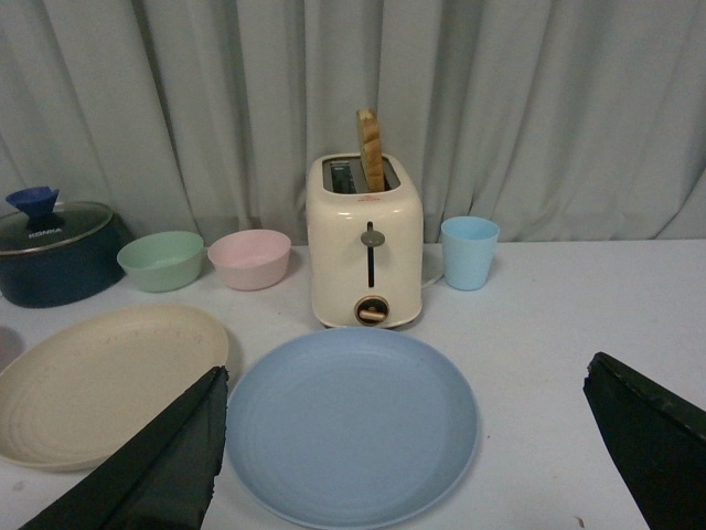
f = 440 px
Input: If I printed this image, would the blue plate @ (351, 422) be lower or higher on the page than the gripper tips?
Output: Lower.
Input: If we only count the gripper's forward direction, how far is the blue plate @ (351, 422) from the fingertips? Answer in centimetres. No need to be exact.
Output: 21cm.
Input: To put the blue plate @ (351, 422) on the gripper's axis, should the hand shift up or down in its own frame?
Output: Down.
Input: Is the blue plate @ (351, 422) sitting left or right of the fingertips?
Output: Left.
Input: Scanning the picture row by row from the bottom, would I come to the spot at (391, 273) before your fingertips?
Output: No.
